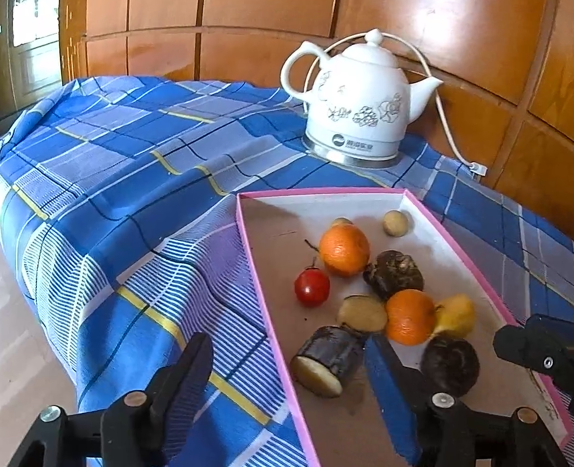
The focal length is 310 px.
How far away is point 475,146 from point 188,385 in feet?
1.928

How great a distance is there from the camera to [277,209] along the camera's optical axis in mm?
289

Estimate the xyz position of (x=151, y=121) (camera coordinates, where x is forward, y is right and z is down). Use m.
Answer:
(0.486, -0.241, -0.204)

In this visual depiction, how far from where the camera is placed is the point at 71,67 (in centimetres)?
169.4

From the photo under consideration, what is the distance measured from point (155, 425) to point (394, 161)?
46.7 cm

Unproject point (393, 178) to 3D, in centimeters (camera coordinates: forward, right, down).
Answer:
(40.3, 14.7, -7.8)

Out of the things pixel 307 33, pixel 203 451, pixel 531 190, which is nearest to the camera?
pixel 203 451

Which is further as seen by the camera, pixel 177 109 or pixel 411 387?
pixel 177 109

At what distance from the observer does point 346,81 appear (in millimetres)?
365

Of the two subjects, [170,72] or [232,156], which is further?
[170,72]

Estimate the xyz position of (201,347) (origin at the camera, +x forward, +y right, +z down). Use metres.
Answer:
(0.102, -0.031, 0.041)

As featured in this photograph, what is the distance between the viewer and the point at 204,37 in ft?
2.187

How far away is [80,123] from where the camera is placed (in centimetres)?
48.9

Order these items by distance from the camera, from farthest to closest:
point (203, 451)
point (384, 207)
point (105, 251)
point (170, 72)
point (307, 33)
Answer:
point (170, 72), point (307, 33), point (384, 207), point (105, 251), point (203, 451)

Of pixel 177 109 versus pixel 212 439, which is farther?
pixel 177 109

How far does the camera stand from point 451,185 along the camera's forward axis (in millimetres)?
423

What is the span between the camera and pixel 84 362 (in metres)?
0.164

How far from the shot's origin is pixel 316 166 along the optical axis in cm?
39.5

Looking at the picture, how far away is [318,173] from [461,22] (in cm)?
39.4

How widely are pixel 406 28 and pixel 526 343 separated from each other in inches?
21.51

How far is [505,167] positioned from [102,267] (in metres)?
0.625

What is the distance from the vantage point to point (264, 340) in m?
0.193

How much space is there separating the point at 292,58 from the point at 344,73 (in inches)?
3.48
